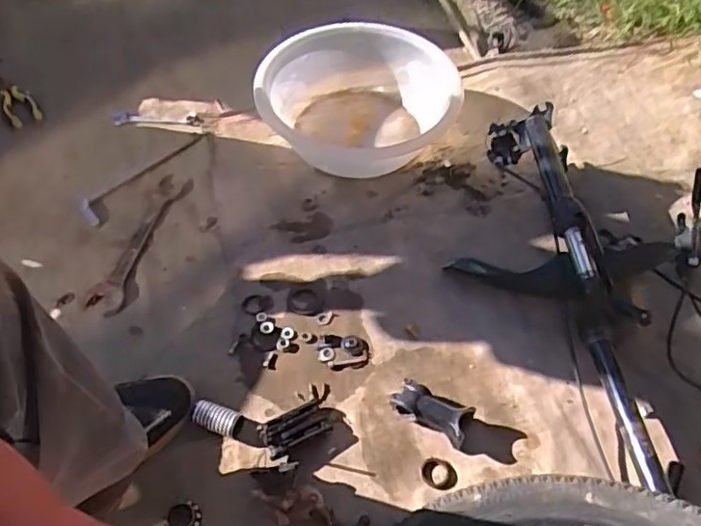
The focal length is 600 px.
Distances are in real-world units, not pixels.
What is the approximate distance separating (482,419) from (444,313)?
157mm

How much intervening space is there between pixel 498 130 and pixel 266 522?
25.52 inches

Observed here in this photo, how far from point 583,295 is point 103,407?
1.906 ft

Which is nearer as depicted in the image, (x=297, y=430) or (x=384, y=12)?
(x=297, y=430)

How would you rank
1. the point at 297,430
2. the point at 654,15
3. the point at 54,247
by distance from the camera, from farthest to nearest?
the point at 654,15 > the point at 54,247 > the point at 297,430

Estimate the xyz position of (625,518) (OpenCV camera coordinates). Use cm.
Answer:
(27.5, 25.7, 60.4)

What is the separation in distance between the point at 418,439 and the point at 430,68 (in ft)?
2.147

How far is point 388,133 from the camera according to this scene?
104.5 centimetres

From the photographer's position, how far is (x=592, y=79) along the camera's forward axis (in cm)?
113.2

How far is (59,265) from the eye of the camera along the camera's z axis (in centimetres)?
88.5

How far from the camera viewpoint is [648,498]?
1.997 feet

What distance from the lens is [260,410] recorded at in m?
0.765

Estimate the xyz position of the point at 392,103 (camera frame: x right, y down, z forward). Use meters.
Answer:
(0.073, -0.277, 1.054)

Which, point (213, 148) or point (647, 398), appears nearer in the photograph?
point (647, 398)

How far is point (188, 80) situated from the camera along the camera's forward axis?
1.151 m

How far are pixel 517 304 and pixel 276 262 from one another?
1.159ft

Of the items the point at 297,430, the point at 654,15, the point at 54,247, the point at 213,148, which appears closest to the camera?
the point at 297,430

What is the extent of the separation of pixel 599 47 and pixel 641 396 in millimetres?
714

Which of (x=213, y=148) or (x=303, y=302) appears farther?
(x=213, y=148)

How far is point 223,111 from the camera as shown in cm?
107.0

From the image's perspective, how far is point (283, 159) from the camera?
1.024m

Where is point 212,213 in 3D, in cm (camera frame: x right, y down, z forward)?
(-22.1, -7.9, 95.5)

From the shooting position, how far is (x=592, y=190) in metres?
0.987
